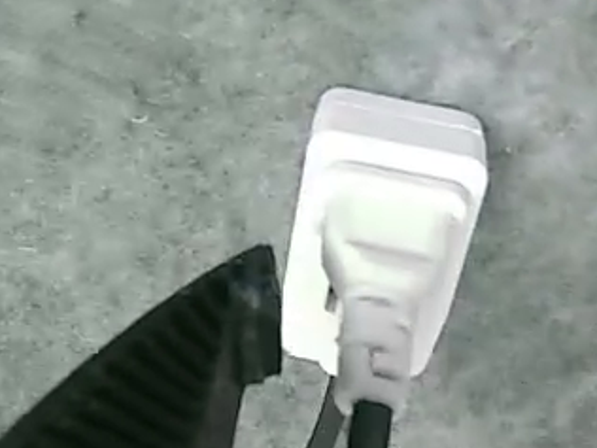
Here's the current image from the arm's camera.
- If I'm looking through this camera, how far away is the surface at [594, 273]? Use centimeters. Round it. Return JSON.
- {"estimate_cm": 18}
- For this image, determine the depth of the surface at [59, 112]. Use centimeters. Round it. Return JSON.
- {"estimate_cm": 17}
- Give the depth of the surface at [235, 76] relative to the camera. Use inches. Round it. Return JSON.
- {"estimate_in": 6}
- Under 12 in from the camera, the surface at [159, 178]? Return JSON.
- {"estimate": true}
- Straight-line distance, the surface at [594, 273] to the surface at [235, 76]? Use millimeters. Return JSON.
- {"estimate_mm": 84}
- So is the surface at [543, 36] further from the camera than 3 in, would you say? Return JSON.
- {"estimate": true}
